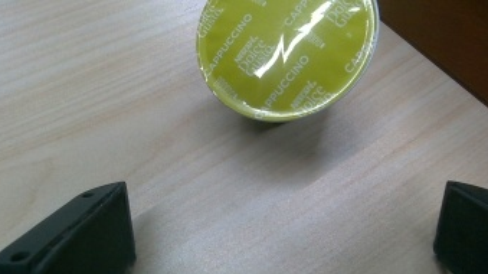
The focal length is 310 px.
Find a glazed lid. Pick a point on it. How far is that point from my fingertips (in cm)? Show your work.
Where the fingertips would meet: at (278, 194), depth ≈ 11.4 cm
Glazed lid: at (284, 49), depth ≈ 9.2 cm
Forward = object depth − fingertip depth = 9.2 − 11.4 = -2.2 cm
Right of the fingertips ≈ 0.0 cm
Down from the fingertips ≈ -4.4 cm
Distance = √(forward² + right² + down²) = √((-2.2)² + 0.0² + (-4.4)²) = 4.9 cm
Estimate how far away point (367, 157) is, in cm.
11.6
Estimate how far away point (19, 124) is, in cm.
12.0
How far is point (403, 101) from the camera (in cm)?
12.7
